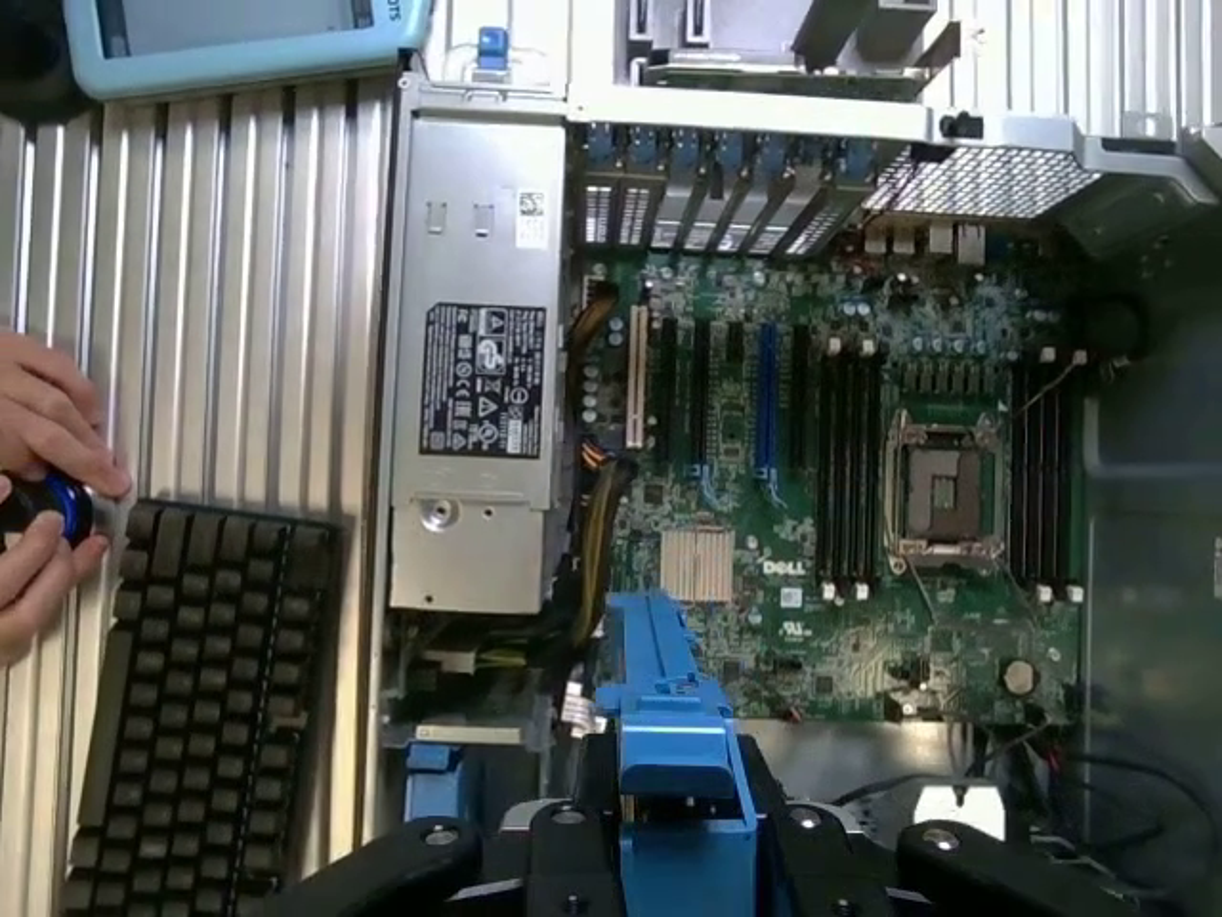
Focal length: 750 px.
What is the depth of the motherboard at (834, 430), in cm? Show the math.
True size ≈ 29.2 cm
Endpoints: (834, 255), (834, 717)
Apparent size = 717 − 255 = 462 px
Depth = focal length × true size / apparent size = 750 × 29.2 / 462 = 47.4 cm
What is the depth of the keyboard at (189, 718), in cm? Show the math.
True size ≈ 12.1 cm
Endpoints: (100, 703), (305, 739)
Apparent size = √((305 − 100)² + (739 − 703)²) = 208 px
Depth = focal length × true size / apparent size = 750 × 12.1 / 208 = 43.6 cm
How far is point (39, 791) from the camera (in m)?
0.47
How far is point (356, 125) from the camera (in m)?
0.49
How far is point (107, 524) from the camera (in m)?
0.47
